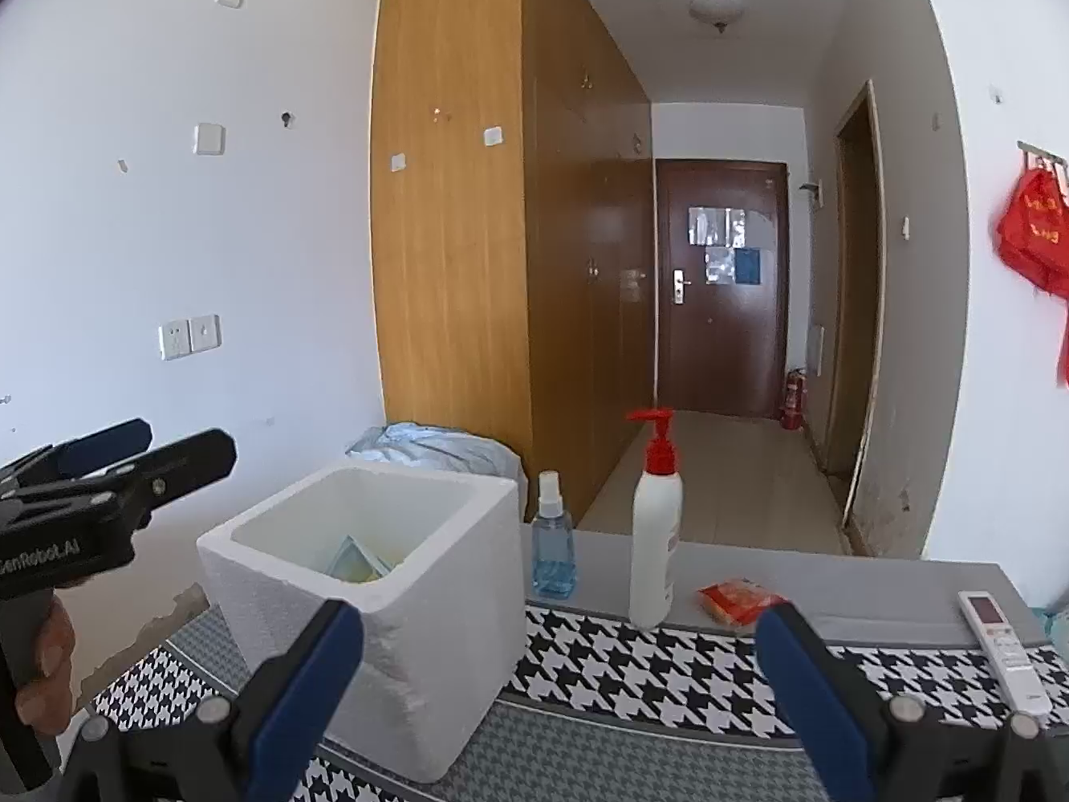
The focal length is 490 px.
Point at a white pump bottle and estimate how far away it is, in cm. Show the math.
Location: (656, 538)
Edges: (631, 519), (681, 519)
Size in pixels = 681 − 631 = 50 px
Real size ≈ 4.2 cm
Depth = focal length × real size ÷ size in pixels = 490 × 4.2 ÷ 50 = 41.2 cm
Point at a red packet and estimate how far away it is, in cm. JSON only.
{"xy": [738, 602], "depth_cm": 42.8}
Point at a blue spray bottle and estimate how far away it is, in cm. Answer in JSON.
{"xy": [554, 542], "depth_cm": 47.5}
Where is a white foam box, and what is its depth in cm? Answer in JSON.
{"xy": [429, 642], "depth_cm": 26.0}
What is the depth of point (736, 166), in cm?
306.8
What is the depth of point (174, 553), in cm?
94.6
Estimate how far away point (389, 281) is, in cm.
154.4
